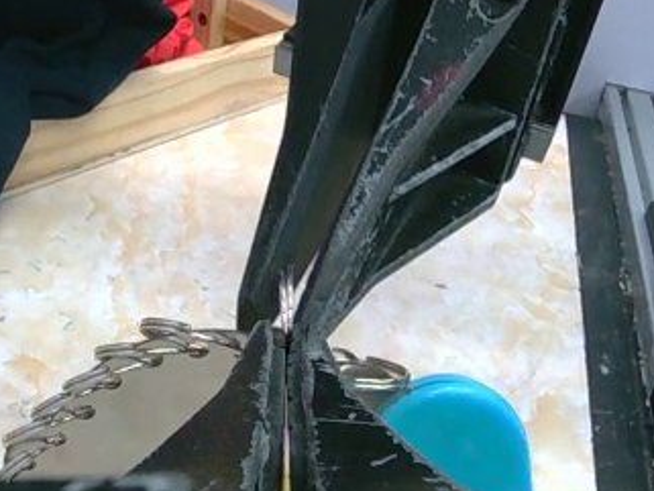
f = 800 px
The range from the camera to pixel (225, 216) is 50 cm.
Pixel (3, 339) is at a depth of 39 cm.
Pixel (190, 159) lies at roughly 55 cm from the camera.
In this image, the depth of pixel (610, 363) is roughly 47 cm.
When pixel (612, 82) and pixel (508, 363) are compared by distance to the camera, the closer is pixel (508, 363).
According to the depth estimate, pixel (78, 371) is 38 cm from the camera.
